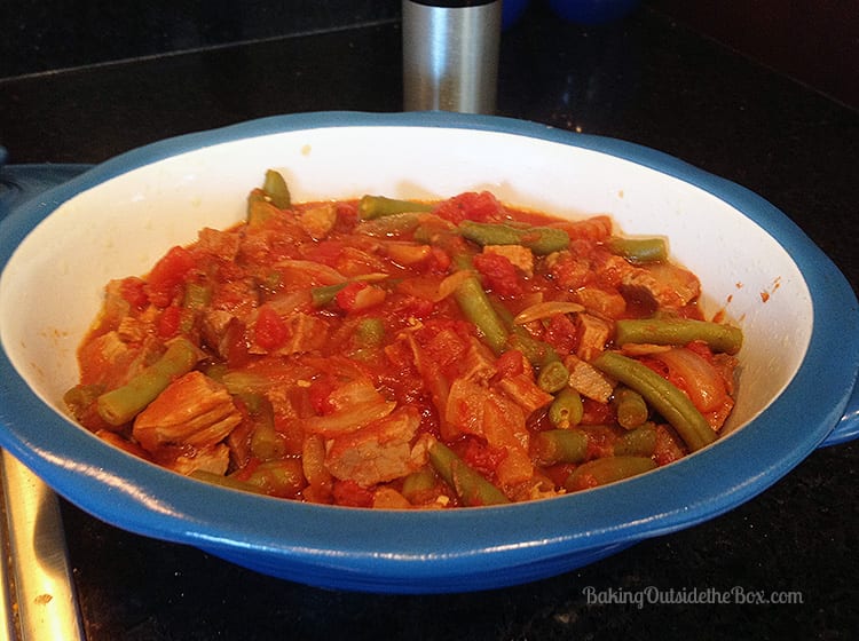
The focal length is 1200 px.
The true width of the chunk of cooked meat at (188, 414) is 2.3 centimeters.
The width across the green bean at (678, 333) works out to 0.9 centimeters.
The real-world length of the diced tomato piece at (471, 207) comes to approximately 2.7 centimeters.
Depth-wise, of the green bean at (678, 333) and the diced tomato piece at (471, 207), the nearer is the green bean.
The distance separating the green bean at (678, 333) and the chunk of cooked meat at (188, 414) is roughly 17.0 centimeters.
